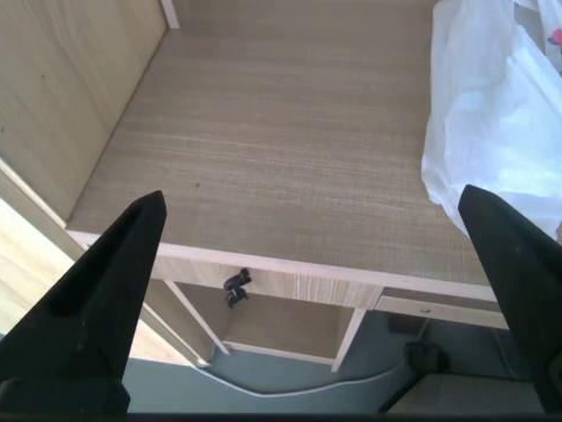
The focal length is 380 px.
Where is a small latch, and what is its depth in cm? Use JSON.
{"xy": [232, 286], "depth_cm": 39.6}
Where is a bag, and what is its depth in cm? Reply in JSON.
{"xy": [539, 128], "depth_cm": 25.6}
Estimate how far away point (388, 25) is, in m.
0.526
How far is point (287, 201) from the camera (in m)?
0.379
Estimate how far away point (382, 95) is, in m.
0.452
